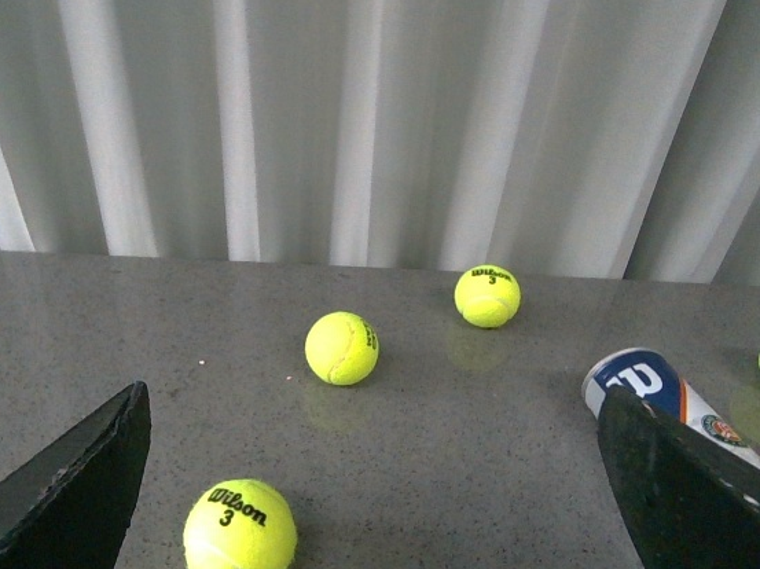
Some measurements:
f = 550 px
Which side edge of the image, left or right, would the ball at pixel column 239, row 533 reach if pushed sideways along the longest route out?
Right
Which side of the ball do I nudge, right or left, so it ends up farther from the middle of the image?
Right
